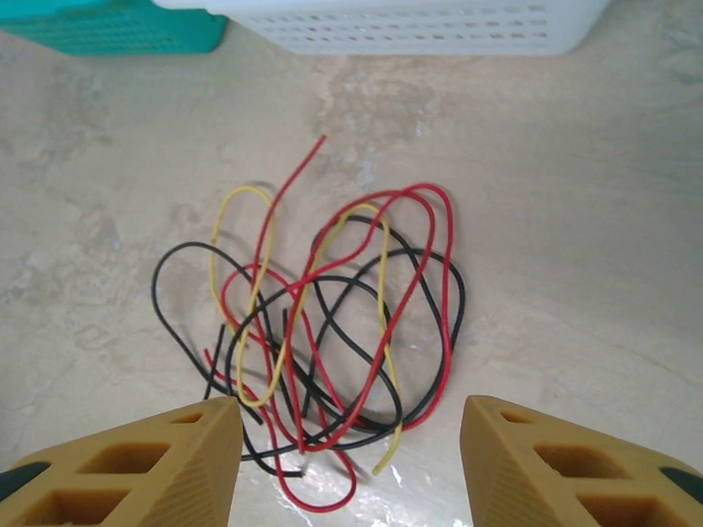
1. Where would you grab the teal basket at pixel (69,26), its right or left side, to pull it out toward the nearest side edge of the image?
Left.
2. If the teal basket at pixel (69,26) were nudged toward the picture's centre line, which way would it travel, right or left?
Right.
